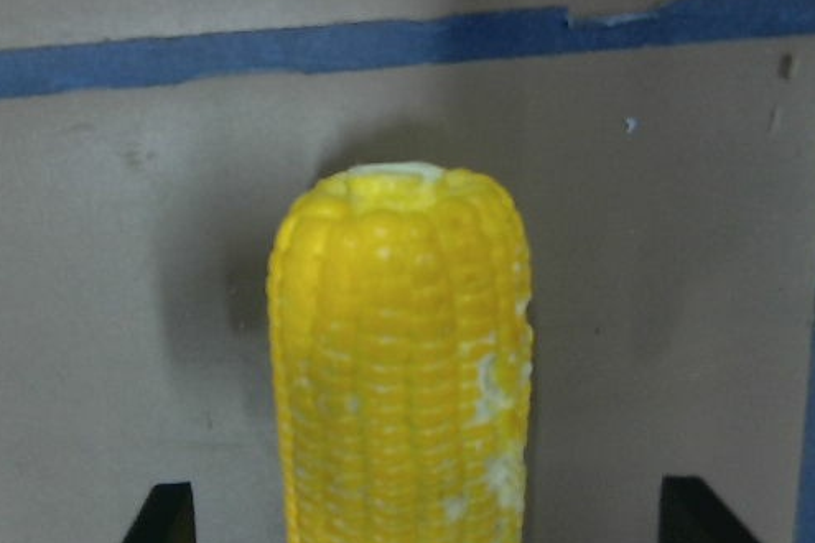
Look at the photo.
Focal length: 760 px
To get my fingers lined up with the corn seen at 402,336, which way and how far do I move sideways?
=> left: 0.2 in
